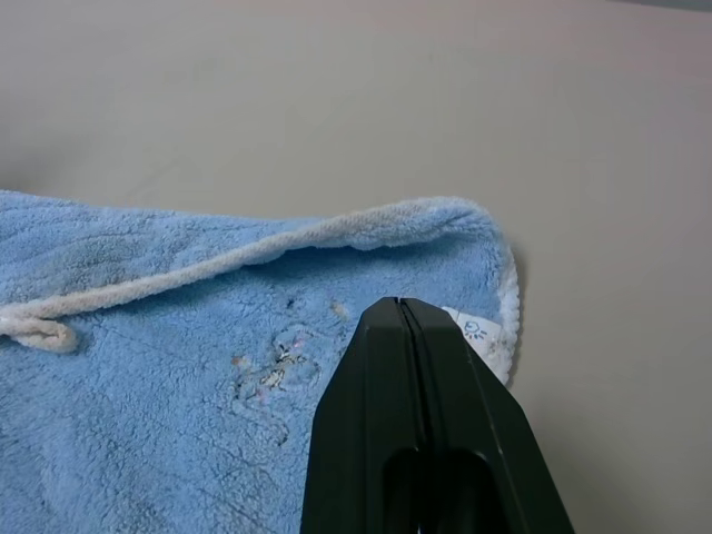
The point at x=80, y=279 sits 0.186 metres from the camera.
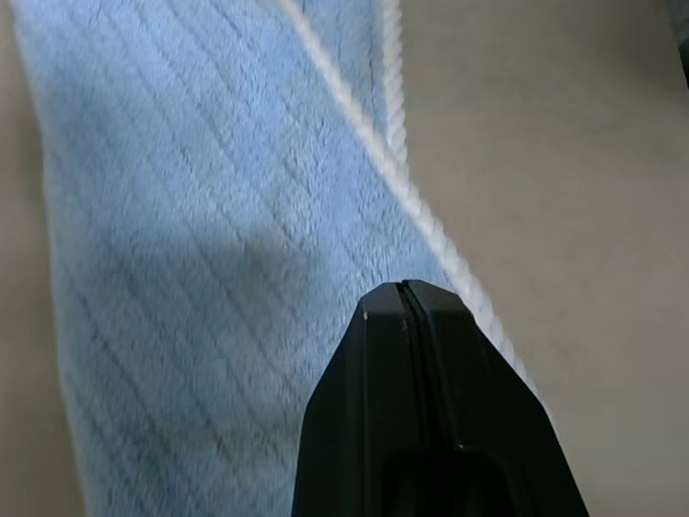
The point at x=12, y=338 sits 0.137 metres from the camera.
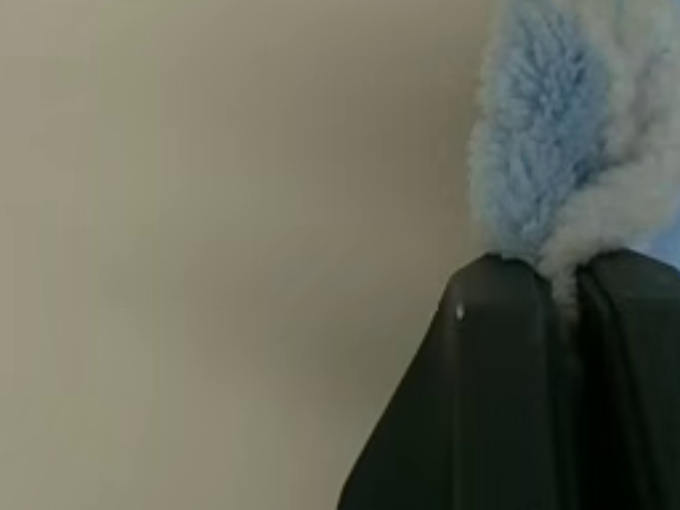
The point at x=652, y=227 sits 0.088 metres from the camera.
